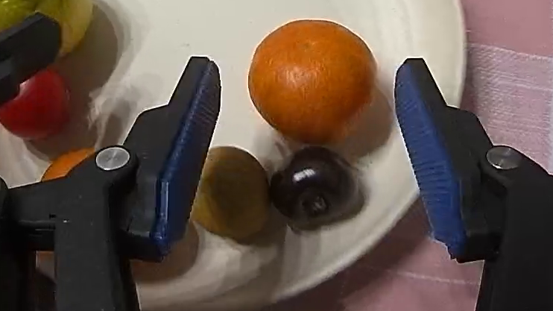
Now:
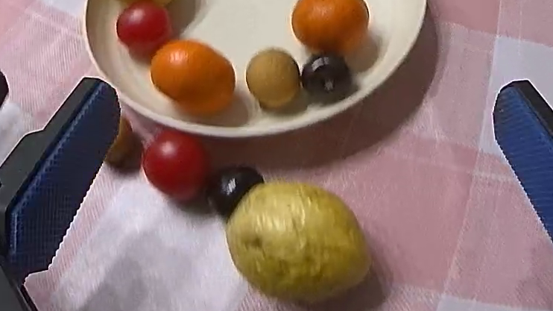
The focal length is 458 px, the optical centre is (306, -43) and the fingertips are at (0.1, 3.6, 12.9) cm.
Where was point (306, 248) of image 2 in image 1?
out of view
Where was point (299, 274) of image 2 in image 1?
out of view
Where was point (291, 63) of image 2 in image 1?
[256, 174]
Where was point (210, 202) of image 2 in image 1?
out of view
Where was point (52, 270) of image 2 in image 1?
out of view
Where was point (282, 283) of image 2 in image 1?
out of view
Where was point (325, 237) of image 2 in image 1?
out of view
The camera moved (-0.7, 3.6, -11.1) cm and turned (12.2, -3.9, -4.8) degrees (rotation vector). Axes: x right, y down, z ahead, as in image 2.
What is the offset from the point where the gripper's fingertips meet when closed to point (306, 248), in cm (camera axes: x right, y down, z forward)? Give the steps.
Same point in image 1: out of view, so can't triangulate
Depth ≈ 13.2 cm
Right of the camera ≈ 0.0 cm
Down from the camera ≈ 9.8 cm
Offset = (right, down, depth) - fingertips = (0.0, 9.8, 13.2) - (0.1, 3.6, 12.9) = (-0.1, 6.2, 0.3) cm
Between the fingers? no
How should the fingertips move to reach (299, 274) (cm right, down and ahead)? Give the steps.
Same point in image 1: out of view, so can't triangulate
Depth ≈ 12.8 cm
Right of the camera ≈ -0.2 cm
Down from the camera ≈ 10.7 cm
Offset = (right, down, depth) - fingertips = (-0.2, 10.7, 12.8) - (0.1, 3.6, 12.9) = (-0.3, 7.1, -0.1) cm
Between the fingers? no
